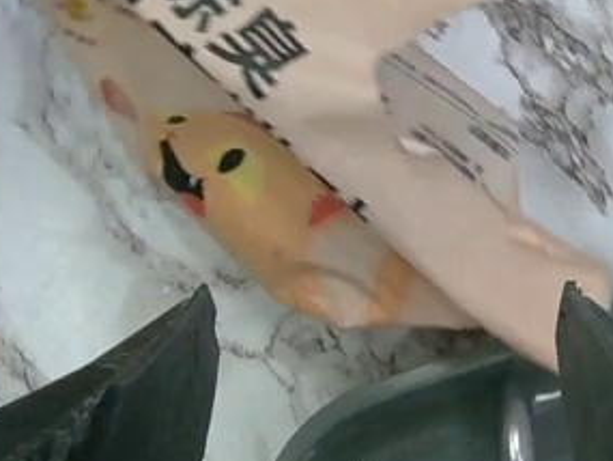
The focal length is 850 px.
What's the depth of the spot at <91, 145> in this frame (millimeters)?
From the viewpoint of this photo, the spot at <91, 145> is 439 millimetres away.

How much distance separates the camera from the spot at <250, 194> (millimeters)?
Seen from the camera, the spot at <250, 194> lies at a depth of 305 millimetres.

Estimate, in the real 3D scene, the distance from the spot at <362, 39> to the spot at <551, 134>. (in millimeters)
A string stretched from the spot at <362, 39> to the spot at <551, 134> would measure 199 millimetres.

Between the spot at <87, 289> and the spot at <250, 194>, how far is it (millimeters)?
The distance of the spot at <250, 194> from the spot at <87, 289> is about 149 millimetres.

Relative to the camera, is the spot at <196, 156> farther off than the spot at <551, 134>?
No

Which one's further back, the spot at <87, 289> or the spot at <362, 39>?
Of the spot at <87, 289> and the spot at <362, 39>, the one farther from the camera is the spot at <87, 289>.

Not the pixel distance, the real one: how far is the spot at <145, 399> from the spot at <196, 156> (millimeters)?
The real-world distance between the spot at <145, 399> and the spot at <196, 156> is approximately 203 millimetres.

